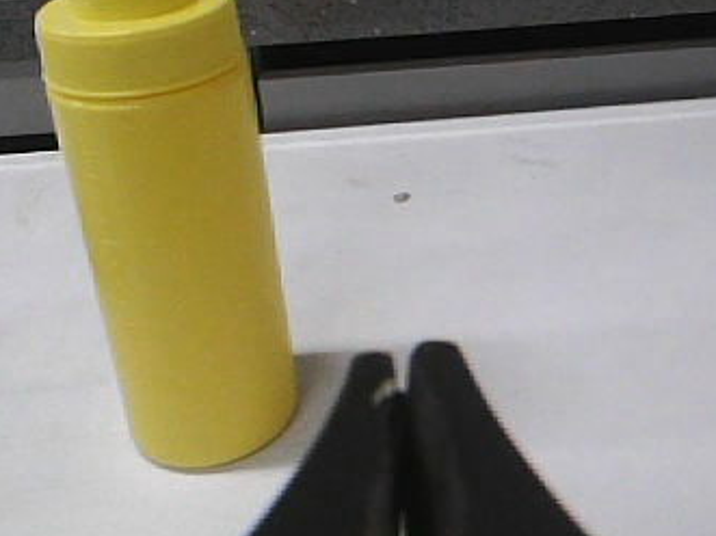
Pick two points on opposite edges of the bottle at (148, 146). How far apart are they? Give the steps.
True span ≈ 5.9 cm
Edges: (69, 167), (255, 120)
Apparent span = √((255 - 69)² + (167 - 120)²) = 192 px
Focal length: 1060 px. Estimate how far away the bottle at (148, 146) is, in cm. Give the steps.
Distance from the camera = focal length × true span / apparent span = 1060 × 5.9 / 192 = 32.6 cm
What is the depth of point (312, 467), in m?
0.087
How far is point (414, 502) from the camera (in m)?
0.089
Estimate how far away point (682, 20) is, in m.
0.619
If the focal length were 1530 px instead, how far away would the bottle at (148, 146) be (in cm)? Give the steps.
Distance from the camera = focal length × true span / apparent span = 1530 × 5.9 / 192 = 47.0 cm
